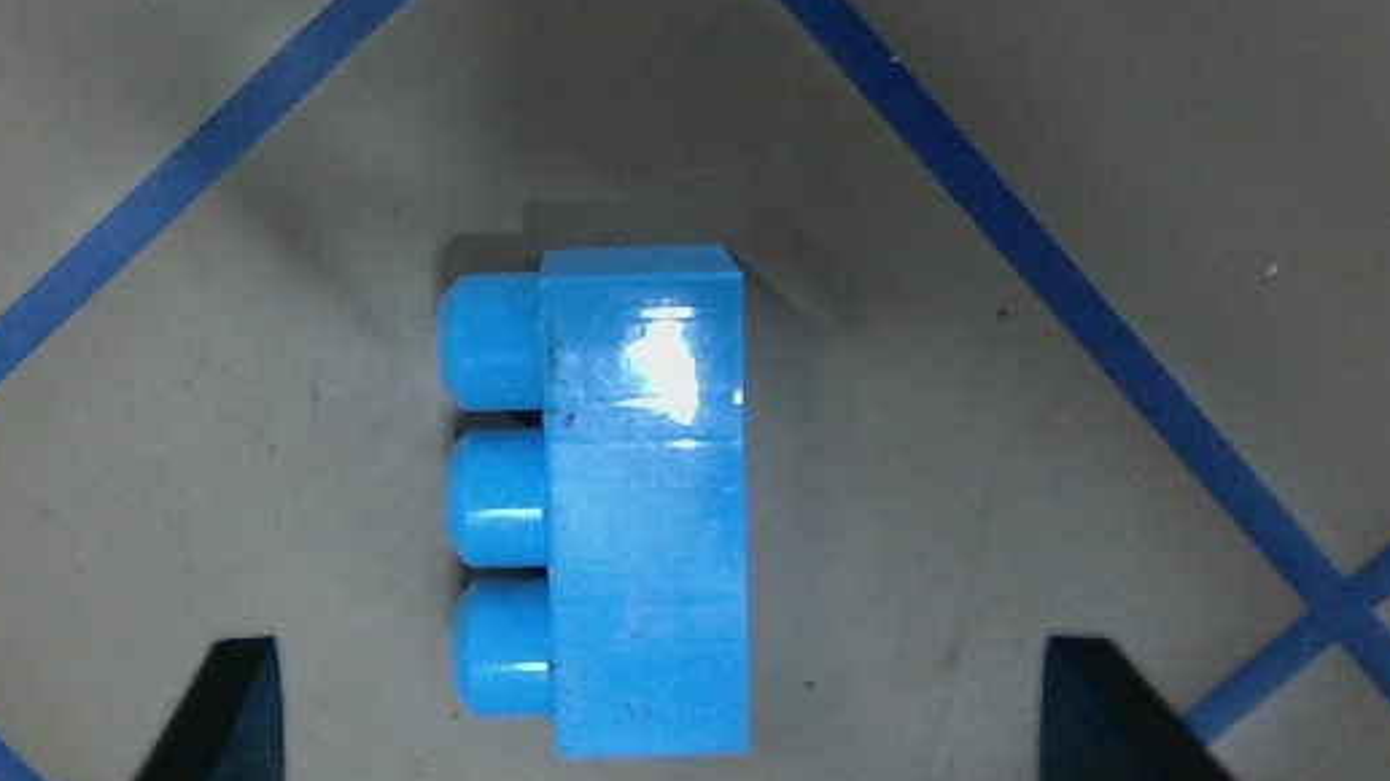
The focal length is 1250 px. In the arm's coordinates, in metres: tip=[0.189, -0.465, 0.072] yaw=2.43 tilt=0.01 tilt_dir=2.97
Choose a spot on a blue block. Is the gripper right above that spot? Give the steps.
Blue block: pixel (615, 496)
Where the gripper would land: (639, 491)
Error right in the picture: about -0.004 m
Error up in the picture: about -0.001 m
Picture right, in the arm's axes = (cos(yaw), sin(yaw)) = (cos(2.43), sin(2.43)) = (-0.757, 0.653)
Picture up, in the arm's axes = (-sin(yaw), cos(yaw)) = (-0.653, -0.757)
Move = error right * picture right + error up * picture up = -0.004 * (-0.757, 0.653) + (-0.001) * (-0.653, -0.757) = (0.004, -0.002) m
Goal = tip + move = (0.189, -0.465) + (0.004, -0.002) = (0.193, -0.467) m
Distance to move = sqrt(0.004^2 + (-0.002)^2) = 0.004 m
Lined up (within 0.02 m)? 0.004 < 0.02, so yes
